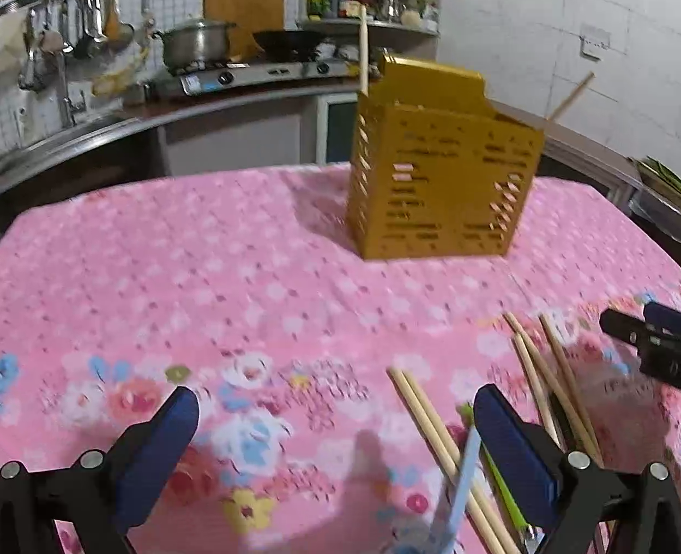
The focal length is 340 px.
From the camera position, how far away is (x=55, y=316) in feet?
0.639

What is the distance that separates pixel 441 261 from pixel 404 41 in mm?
1890

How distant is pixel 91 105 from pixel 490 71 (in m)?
1.803

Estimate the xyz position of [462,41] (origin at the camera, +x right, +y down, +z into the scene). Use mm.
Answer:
(640, -1239, 1364)

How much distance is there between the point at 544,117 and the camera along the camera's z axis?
1.280m

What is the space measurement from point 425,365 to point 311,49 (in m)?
1.385

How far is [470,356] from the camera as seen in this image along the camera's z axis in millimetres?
206

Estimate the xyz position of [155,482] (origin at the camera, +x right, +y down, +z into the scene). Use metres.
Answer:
(-0.049, 0.054, 0.067)

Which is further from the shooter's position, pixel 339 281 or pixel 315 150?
pixel 315 150

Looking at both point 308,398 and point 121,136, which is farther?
point 121,136

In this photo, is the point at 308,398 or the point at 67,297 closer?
the point at 308,398

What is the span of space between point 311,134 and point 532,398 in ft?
4.018

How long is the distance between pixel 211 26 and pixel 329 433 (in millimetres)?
1200

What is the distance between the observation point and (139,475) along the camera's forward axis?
61 millimetres

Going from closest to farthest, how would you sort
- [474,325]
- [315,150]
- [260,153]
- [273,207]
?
[474,325], [273,207], [260,153], [315,150]

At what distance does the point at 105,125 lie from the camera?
2.431ft

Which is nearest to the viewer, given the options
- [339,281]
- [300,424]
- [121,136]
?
[300,424]

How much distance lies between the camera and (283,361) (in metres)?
0.194

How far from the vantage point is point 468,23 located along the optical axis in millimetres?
1282

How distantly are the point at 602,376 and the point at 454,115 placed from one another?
22.6 cm

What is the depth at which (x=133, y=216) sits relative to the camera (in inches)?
12.38

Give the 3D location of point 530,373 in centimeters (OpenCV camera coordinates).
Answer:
(12.8, 6.3, 19.4)

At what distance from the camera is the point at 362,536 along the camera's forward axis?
4.69 inches
